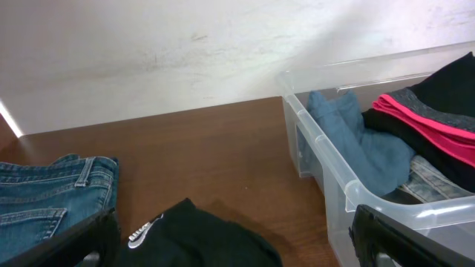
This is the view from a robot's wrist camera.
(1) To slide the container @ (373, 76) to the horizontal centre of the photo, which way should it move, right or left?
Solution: Left.
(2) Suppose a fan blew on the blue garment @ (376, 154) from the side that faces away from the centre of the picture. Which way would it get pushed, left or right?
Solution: Left.
